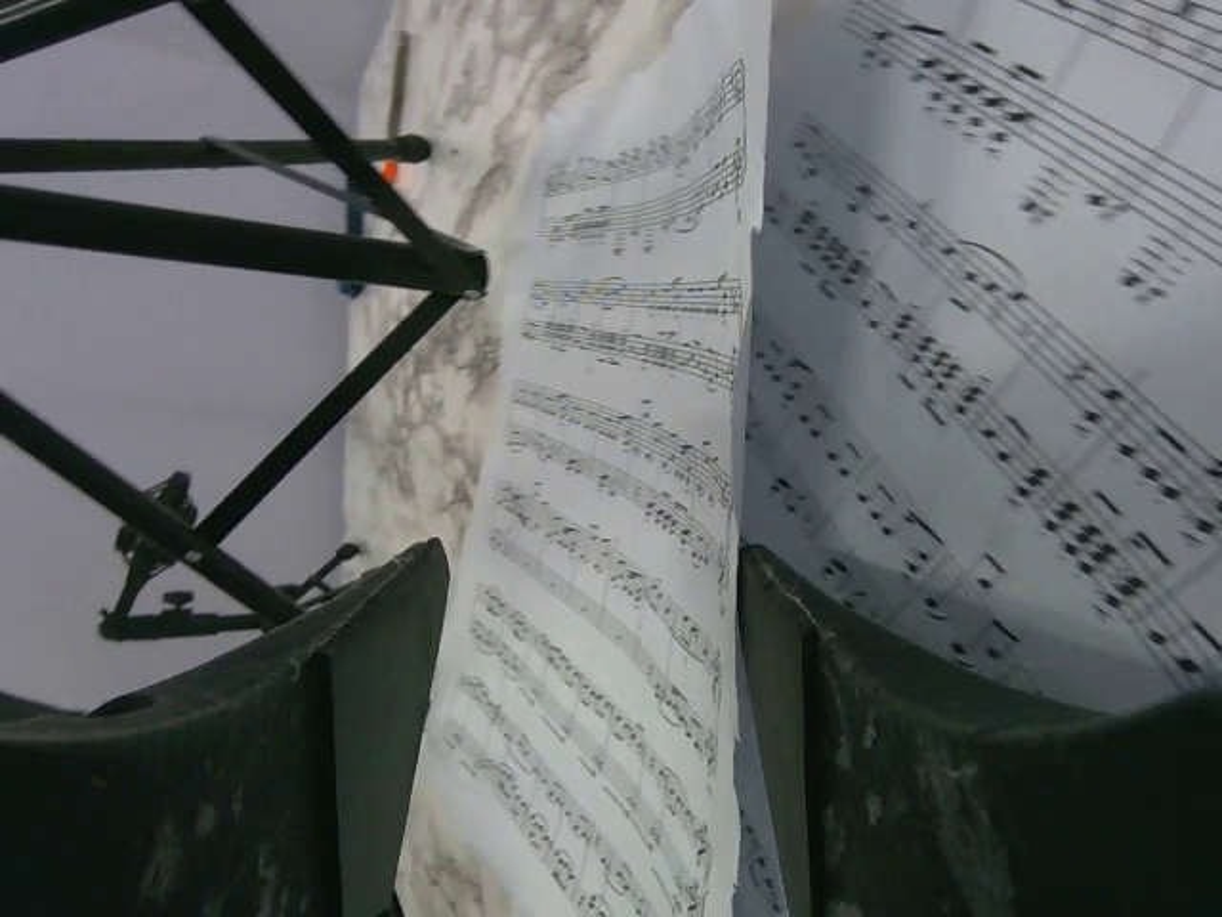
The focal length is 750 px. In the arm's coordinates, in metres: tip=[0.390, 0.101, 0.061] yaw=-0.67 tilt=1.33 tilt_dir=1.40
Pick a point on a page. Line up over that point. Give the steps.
Page: pixel (611, 575)
Spot straight below the gripper: (766, 562)
Error right in the picture ~ -0.075 m
Error up in the picture ~ -0.002 m
Picture right, in the arm's axes = (cos(yaw), sin(yaw)) = (cos(-0.67), sin(-0.67)) = (0.784, -0.621)
Picture up, in the arm's axes = (-sin(yaw), cos(yaw)) = (0.621, 0.784)
Move = error right * picture right + error up * picture up = -0.075 * (0.784, -0.621) + (-0.002) * (0.621, 0.784) = (-0.060, 0.045) m
Goal = tip + move = (0.390, 0.101) + (-0.060, 0.045) = (0.330, 0.146) m
Distance to move = sqrt((-0.060)**2 + 0.045**2) = 0.075 m
Lined up to begin with (within 0.02 m)? 0.075 >= 0.02, so no
